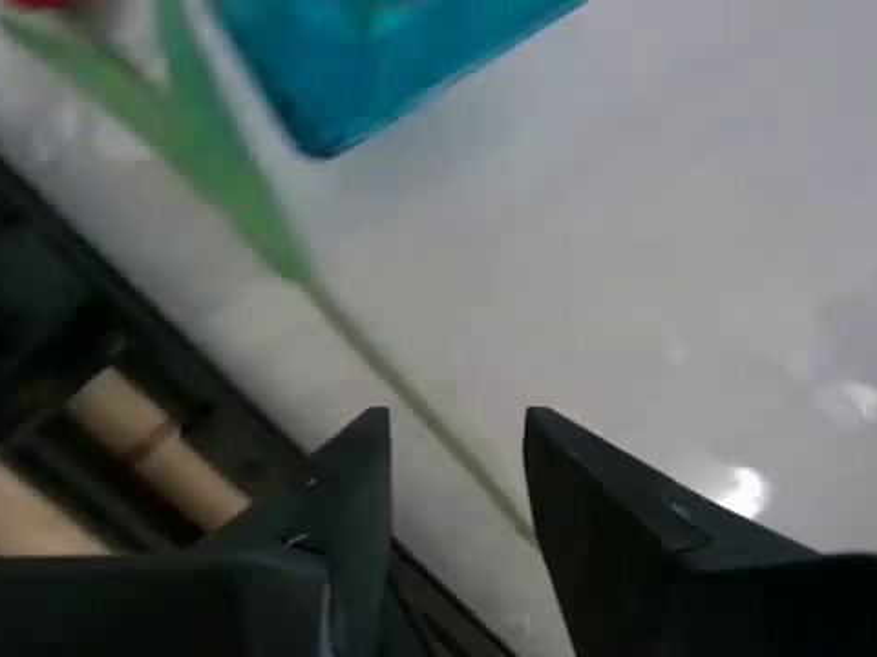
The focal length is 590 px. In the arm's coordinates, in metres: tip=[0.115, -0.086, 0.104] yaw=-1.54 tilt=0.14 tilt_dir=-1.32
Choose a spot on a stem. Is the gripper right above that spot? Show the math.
Stem: pixel (344, 322)
Where the gripper would land: (390, 291)
Error right in the picture ~ -0.016 m
Error up in the picture ~ -0.011 m
Picture right, in the arm's axes = (cos(yaw), sin(yaw)) = (cos(-1.54), sin(-1.54)) = (0.031, -1.000)
Picture up, in the arm's axes = (-sin(yaw), cos(yaw)) = (1.000, 0.031)
Move = error right * picture right + error up * picture up = -0.016 * (0.031, -1.000) + (-0.011) * (1.000, 0.031) = (-0.011, 0.016) m
Goal = tip + move = (0.115, -0.086) + (-0.011, 0.016) = (0.104, -0.070) m
Distance to move = sqrt((-0.011)**2 + 0.016**2) = 0.019 m
Lined up (within 0.02 m)? 0.019 < 0.02, so yes
